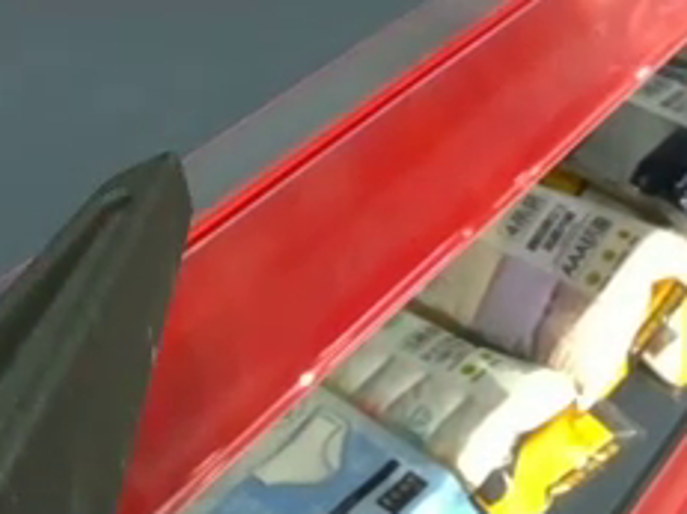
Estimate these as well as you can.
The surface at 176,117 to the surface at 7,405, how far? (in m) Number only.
0.110
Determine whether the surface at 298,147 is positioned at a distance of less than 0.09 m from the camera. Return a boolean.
false
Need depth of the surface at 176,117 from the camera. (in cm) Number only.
19.9
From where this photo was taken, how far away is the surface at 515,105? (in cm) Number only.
22.5
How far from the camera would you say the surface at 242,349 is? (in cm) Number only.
18.5
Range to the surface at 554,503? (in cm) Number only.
60.1
